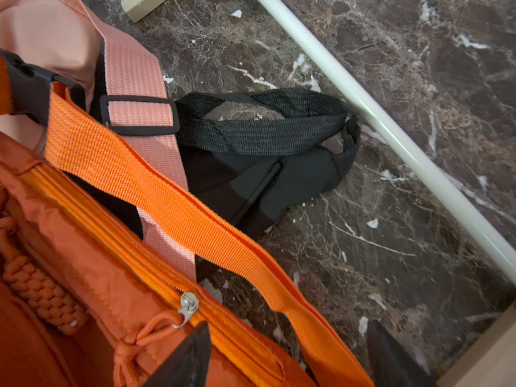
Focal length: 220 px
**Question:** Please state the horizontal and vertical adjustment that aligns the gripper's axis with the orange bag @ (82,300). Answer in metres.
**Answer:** left 0.139 m; down 0.036 m

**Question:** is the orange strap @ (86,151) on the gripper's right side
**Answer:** no

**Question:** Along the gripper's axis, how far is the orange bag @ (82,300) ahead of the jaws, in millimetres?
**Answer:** 36 mm

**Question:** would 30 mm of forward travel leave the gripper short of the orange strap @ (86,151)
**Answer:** yes

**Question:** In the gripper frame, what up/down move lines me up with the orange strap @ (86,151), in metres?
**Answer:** up 0.046 m

